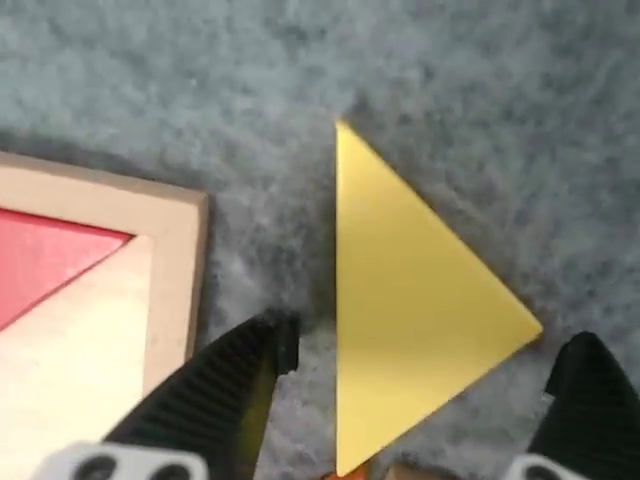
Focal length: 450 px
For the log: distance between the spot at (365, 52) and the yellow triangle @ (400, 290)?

roughly 5.2 centimeters

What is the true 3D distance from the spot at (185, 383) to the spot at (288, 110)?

That's roughly 5.9 centimeters.

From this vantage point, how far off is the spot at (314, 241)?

Its depth is about 10.6 centimeters.

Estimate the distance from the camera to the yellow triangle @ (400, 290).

The camera is 10.3 centimeters from the yellow triangle @ (400, 290).

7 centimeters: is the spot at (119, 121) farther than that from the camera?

Yes

